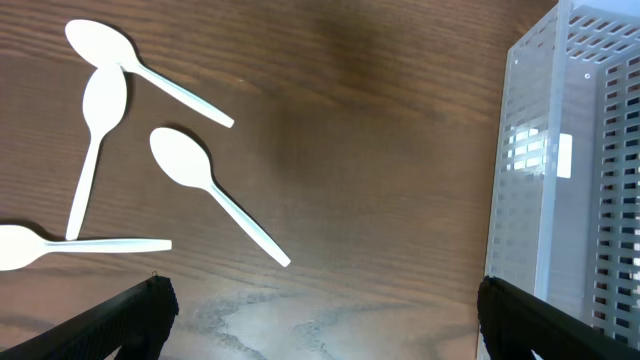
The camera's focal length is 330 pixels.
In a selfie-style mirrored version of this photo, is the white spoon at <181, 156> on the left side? No
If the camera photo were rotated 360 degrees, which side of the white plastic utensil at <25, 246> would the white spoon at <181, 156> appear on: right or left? Right
